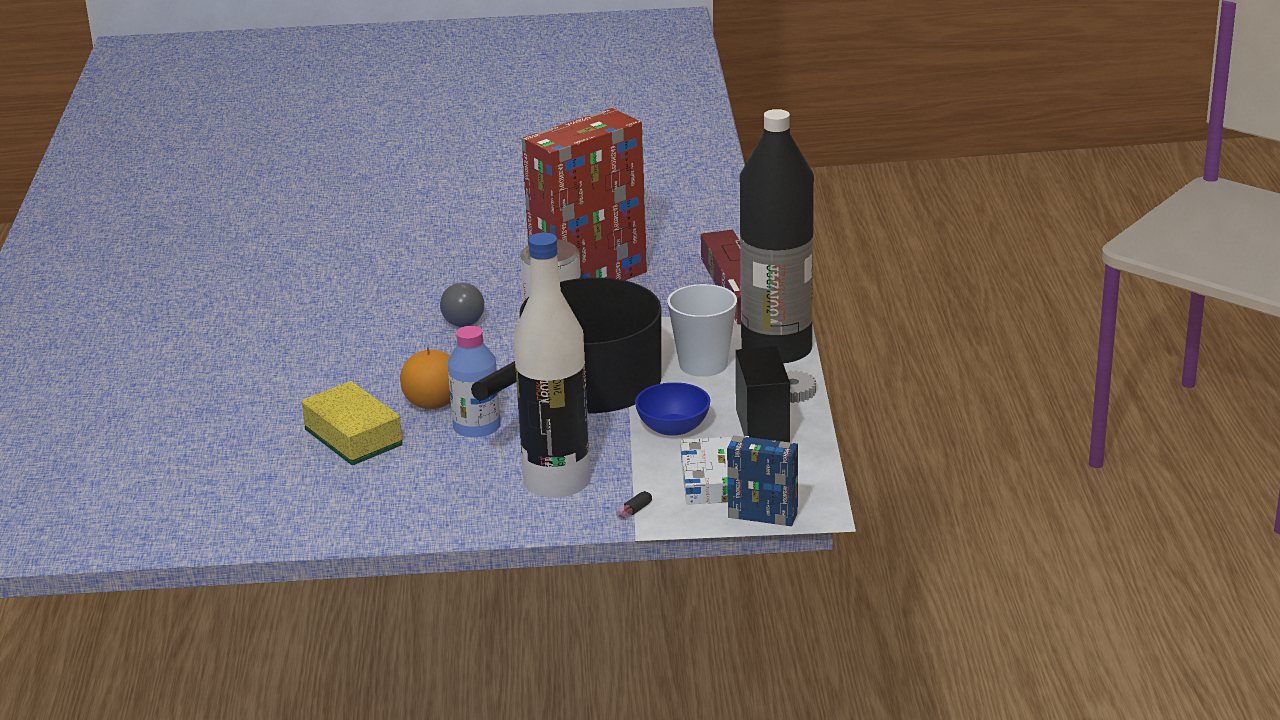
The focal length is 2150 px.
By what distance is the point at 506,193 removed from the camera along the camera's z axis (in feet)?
10.153

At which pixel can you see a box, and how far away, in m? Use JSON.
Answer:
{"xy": [762, 480], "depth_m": 2.309}

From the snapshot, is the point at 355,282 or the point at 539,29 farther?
the point at 539,29

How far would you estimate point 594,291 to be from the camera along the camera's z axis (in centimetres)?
265.3

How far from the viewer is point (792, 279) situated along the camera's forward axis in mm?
2585

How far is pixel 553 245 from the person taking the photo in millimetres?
2272

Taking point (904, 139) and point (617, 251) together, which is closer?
point (617, 251)

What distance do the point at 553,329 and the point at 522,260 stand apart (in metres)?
0.385

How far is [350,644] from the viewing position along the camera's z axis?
3.714m

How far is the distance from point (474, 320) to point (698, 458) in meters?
0.454

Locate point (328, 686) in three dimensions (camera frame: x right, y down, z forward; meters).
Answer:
(-0.523, 0.548, 3.614)

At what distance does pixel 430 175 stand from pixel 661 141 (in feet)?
1.161

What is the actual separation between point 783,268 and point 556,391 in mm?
388

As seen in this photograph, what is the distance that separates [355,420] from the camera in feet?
8.113

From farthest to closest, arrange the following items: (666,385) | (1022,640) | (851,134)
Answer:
(851,134) → (1022,640) → (666,385)

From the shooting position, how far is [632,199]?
279.8cm

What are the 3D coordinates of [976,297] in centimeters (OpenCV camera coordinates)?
(74.2, -13.8, 474.9)

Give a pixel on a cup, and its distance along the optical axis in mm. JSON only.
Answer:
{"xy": [702, 327], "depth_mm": 2571}

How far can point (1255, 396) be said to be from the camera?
4.342 m
